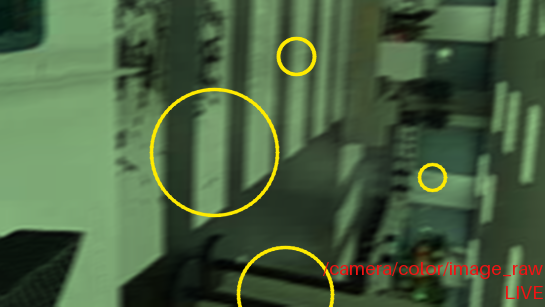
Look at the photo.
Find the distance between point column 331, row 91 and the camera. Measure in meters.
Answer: 5.80
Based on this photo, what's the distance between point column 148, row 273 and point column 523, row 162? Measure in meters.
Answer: 7.94
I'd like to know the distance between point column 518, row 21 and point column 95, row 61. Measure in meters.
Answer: 11.41
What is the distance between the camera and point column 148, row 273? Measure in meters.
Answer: 2.36
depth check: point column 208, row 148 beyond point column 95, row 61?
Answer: yes
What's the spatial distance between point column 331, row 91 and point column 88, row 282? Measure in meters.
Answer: 5.27
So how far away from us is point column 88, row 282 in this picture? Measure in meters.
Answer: 0.69
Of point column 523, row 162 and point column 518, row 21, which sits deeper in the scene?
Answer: point column 518, row 21
